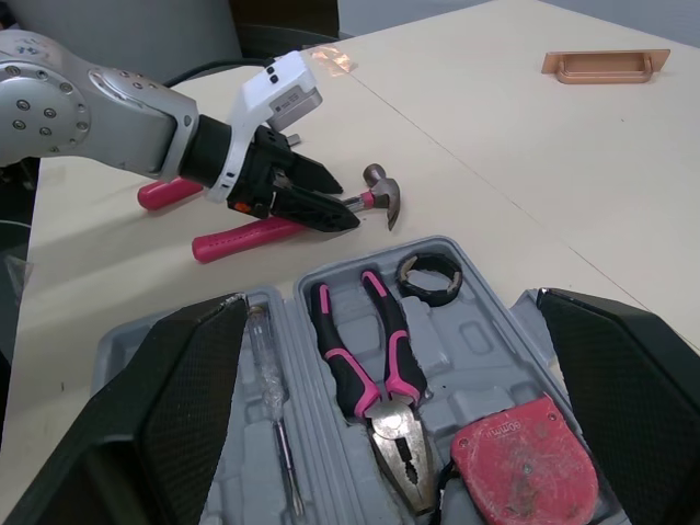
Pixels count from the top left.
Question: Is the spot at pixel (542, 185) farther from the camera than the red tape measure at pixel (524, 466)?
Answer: Yep

